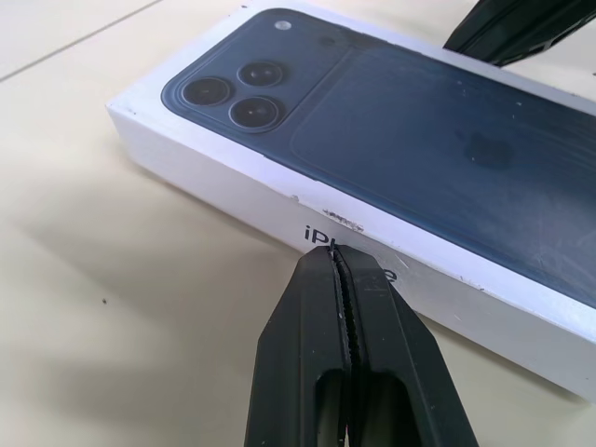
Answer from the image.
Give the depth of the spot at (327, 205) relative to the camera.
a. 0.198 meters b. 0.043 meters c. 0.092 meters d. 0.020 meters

c

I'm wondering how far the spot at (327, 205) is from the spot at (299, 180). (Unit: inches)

0.4 inches

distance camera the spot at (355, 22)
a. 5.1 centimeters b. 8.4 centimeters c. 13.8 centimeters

c

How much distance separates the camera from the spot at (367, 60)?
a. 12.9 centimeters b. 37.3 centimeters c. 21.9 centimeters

a

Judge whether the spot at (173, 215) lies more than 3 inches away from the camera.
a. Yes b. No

a

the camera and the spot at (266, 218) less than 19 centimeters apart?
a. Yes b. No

a

